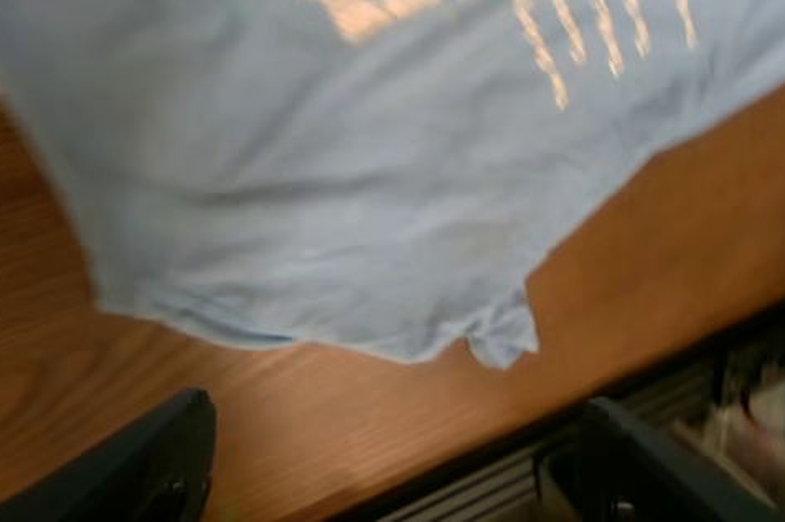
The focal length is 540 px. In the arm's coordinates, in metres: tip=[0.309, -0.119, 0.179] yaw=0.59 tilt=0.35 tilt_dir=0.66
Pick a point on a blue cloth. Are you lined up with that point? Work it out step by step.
Blue cloth: at (337, 111)
Going straight down, the gripper lands at: (264, 139)
Offset right in the picture ≈ 0.037 m
Offset up in the picture ≈ 0.012 m
Picture right, in the arm's axes = (cos(yaw), sin(yaw)) = (cos(0.59), sin(0.59)) = (0.831, 0.556)
Picture up, in the arm's axes = (-sin(yaw), cos(yaw)) = (-0.556, 0.831)
Move = offset right · picture right + offset up · picture up = 0.037 · (0.831, 0.556) + 0.012 · (-0.556, 0.831) = (0.024, 0.031) m
Goal = tip + move = (0.309, -0.119) + (0.024, 0.031) = (0.333, -0.088) m
Distance to move = √(0.024² + 0.031²) = 0.039 m
Lined up (within 0.02 m)? 0.039 ≥ 0.02, so no
